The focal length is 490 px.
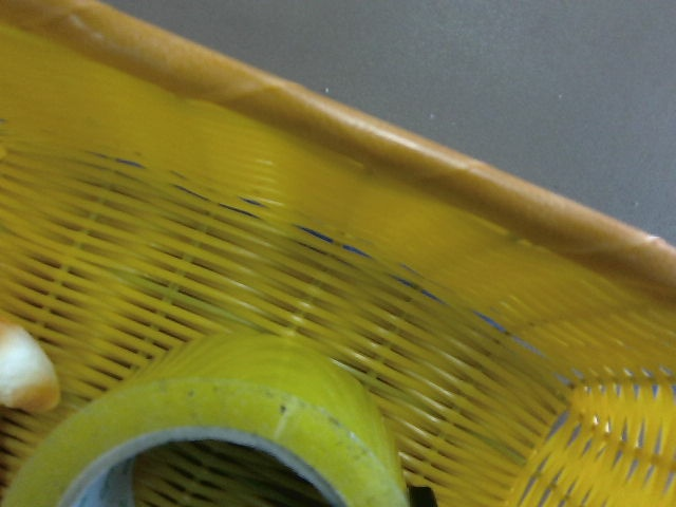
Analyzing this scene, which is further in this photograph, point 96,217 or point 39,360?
point 96,217

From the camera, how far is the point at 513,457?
16.9 centimetres

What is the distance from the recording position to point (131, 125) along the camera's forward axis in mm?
136

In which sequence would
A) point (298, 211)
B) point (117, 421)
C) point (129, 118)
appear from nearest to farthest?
point (117, 421) → point (129, 118) → point (298, 211)

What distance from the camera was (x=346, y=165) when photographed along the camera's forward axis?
0.114 meters

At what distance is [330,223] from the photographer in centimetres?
15.3

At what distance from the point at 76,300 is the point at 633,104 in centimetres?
20.5

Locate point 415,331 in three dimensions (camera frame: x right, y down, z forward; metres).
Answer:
(0.026, 0.027, 0.166)

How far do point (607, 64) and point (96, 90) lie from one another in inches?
6.49

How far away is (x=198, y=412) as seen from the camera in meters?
0.105

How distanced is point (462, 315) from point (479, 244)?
0.045 metres

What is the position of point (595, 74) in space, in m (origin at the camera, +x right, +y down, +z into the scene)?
(0.090, -0.062, 0.171)

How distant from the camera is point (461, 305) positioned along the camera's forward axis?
6.39 inches

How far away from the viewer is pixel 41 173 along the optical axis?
16.3 cm

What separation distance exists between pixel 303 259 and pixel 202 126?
5.8 cm

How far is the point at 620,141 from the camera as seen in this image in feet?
0.564

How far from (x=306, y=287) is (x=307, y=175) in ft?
0.160

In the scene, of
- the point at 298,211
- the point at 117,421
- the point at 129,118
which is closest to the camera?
the point at 117,421

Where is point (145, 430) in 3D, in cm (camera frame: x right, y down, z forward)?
(-4.2, 3.8, 10.5)

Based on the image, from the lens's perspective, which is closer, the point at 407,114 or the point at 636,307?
the point at 636,307

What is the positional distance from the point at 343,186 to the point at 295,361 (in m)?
0.049

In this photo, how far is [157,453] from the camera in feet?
0.538

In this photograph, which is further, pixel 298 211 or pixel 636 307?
pixel 298 211
